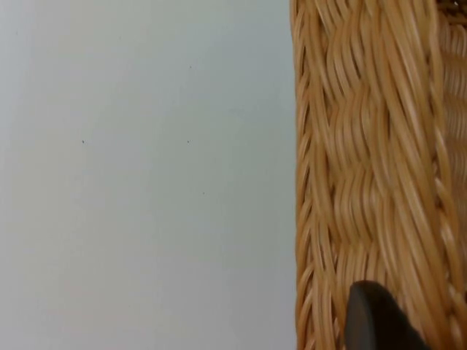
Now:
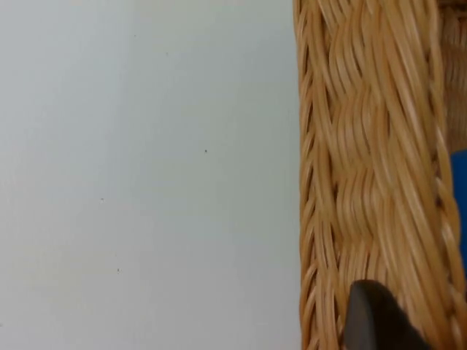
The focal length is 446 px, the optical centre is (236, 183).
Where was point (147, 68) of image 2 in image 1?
[28, 64]
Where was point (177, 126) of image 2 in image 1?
[57, 118]
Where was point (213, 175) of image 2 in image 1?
[92, 164]
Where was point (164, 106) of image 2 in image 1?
[44, 99]
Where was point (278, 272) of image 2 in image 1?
[152, 253]
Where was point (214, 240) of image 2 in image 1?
[90, 224]
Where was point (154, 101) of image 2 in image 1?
[34, 95]
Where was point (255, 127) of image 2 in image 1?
[134, 122]
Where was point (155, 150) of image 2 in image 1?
[33, 140]
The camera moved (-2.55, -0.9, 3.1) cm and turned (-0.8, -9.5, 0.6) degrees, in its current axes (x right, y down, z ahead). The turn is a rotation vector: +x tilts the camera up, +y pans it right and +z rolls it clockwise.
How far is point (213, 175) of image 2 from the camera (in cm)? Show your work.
Match in image 1: (92, 164)
Lens distortion: small
With the camera's turn undone = (92, 164) rotated by (0.8, 9.5, -0.6) degrees = (170, 160)
Shift in x = 170 - 213 = -43 px
Pixels from centre = 170 - 236 = -66 px
Depth = (focal length * move right - pixels from centre * move ahead) / shift = (446 * (-2.55) - (-66) * 3.1) / (-43) = (-1137.3 - (-204.6)) / (-43) = -932.7 / (-43) = 21.7 cm
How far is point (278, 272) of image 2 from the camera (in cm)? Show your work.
Match in image 1: (152, 253)
Lens distortion: small
With the camera's turn undone = (152, 253) rotated by (0.8, 9.5, -0.6) degrees = (228, 246)
Shift in x = 228 - 278 = -50 px
Pixels from centre = 228 - 236 = -8 px
Depth = (focal length * move right - pixels from centre * move ahead) / shift = (446 * (-2.55) - (-8) * 3.1) / (-50) = (-1137.3 - (-24.8)) / (-50) = -1112.5 / (-50) = 22.2 cm
